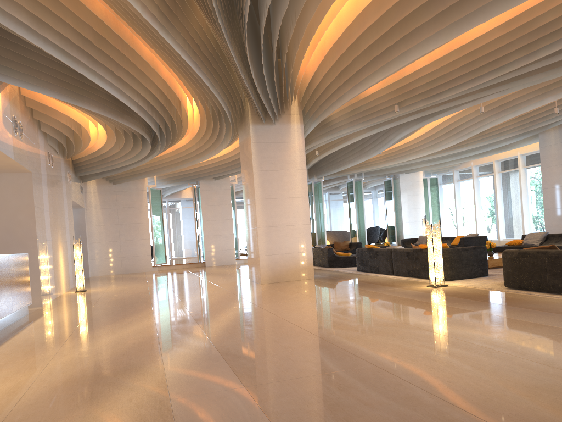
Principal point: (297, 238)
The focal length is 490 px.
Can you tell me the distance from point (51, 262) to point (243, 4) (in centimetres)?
790

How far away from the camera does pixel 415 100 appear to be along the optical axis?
10.0 meters

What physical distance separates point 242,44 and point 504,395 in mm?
6196

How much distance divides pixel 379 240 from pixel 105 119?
20.0 metres

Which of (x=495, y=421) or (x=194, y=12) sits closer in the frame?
(x=495, y=421)

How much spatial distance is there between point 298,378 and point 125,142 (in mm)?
11954

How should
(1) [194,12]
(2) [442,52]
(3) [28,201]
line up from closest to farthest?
(1) [194,12], (2) [442,52], (3) [28,201]

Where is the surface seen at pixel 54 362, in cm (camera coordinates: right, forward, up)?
(-228, 455, -115)

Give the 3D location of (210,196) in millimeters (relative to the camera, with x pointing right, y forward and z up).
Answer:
(-3585, 19966, 1727)

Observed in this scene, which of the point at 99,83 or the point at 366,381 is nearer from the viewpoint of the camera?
the point at 366,381

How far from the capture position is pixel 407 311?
5.93 meters

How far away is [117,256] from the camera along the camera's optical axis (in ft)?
62.7

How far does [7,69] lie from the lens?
693 cm

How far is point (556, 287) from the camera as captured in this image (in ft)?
20.5

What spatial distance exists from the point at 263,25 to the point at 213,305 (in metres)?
4.18

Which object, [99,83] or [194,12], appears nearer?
[194,12]

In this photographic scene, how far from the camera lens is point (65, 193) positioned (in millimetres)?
13560

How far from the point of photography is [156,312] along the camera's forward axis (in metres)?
7.45

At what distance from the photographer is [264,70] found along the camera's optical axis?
312 inches

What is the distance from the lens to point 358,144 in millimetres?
16124

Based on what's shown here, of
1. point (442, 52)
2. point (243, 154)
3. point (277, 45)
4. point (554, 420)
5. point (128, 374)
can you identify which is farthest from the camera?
point (243, 154)

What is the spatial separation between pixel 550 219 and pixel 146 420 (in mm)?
14500

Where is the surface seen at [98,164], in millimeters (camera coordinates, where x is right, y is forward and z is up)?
(-6250, 15259, 2352)
